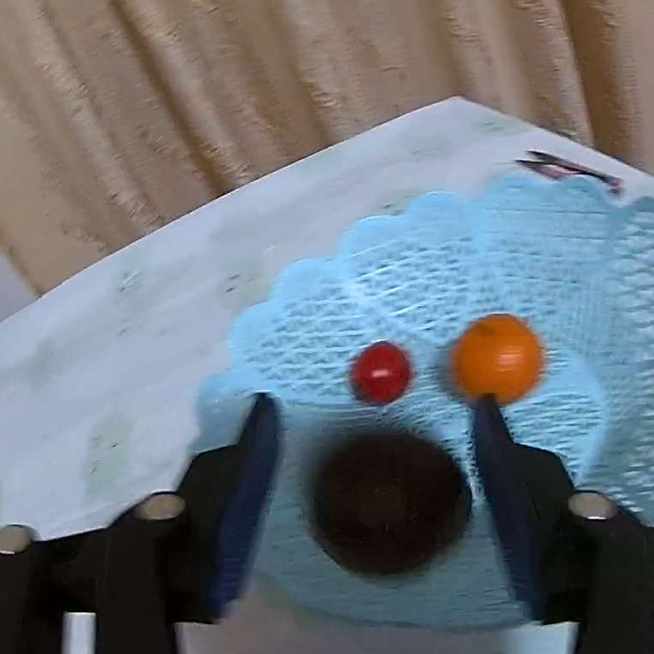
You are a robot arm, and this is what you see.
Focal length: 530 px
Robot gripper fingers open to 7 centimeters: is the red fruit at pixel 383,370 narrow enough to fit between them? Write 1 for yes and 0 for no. 1
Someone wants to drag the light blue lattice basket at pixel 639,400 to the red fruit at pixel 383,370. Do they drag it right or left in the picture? left
